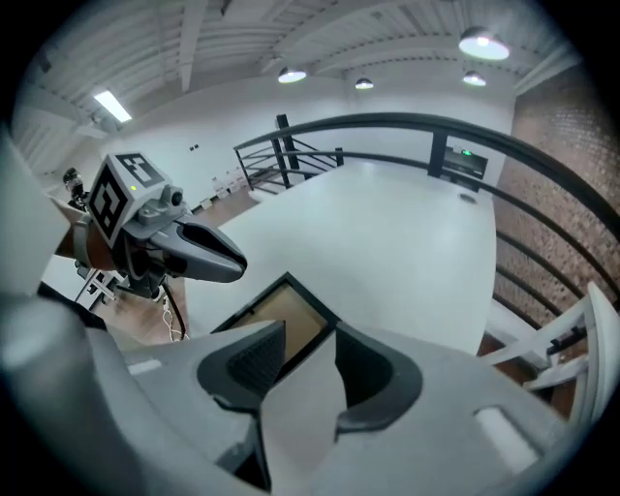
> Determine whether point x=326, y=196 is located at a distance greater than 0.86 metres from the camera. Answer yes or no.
No
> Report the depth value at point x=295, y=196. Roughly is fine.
Approx. 0.5 metres
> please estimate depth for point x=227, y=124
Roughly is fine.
Approx. 2.5 metres
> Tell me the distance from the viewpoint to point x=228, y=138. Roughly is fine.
Approx. 2.7 metres
